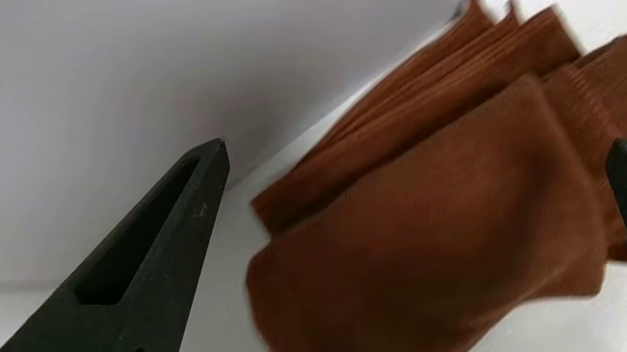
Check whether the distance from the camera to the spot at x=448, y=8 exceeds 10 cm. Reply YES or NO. YES
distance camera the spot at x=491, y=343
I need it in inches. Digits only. 8.3
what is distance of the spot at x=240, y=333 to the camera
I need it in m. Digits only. 0.248
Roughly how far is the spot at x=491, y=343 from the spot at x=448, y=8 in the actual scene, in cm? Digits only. 15.6
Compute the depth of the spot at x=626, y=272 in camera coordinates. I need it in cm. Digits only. 19.9
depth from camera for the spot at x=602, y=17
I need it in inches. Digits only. 8.8
